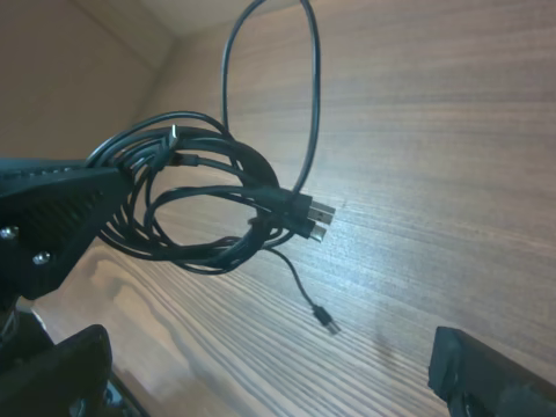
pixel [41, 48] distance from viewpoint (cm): 82
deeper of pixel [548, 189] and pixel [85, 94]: pixel [85, 94]
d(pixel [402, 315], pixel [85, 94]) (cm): 87
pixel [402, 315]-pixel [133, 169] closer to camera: pixel [133, 169]
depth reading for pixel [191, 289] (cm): 57
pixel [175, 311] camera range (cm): 57
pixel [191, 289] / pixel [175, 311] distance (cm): 4
